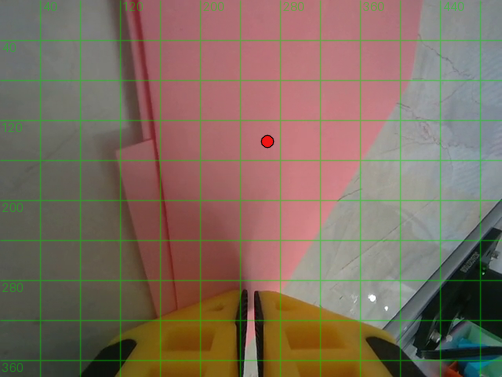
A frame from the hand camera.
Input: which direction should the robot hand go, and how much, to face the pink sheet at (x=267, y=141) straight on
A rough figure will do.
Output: Right 5 mm, up 48 mm.
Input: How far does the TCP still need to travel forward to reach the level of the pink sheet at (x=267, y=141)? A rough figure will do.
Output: 9 mm.
